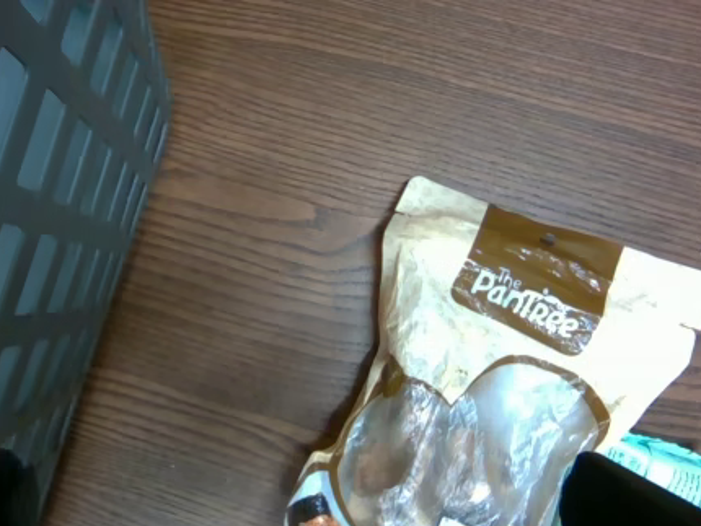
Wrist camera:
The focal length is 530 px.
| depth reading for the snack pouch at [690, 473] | 26.2 centimetres. |
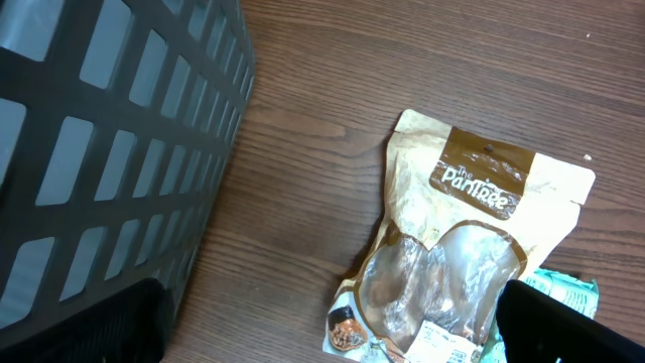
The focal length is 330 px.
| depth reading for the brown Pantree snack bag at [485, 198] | 26.2 centimetres. |
